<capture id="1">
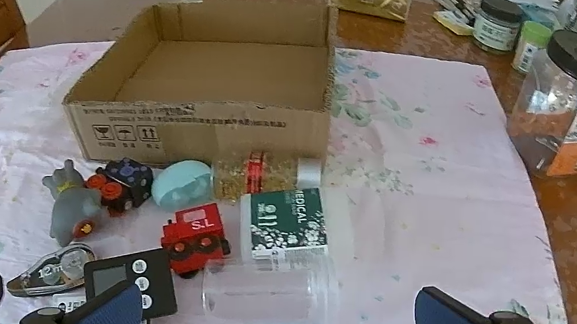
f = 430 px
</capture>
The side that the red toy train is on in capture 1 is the left.
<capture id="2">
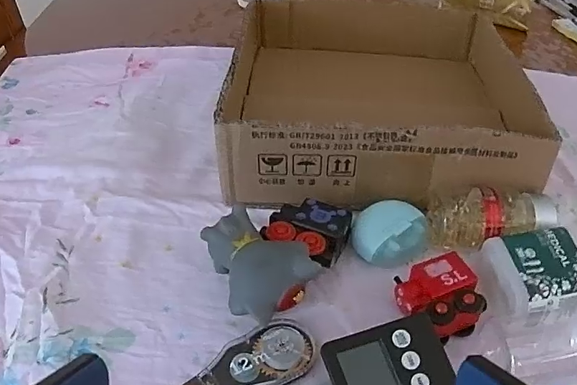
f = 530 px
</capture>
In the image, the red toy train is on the right.
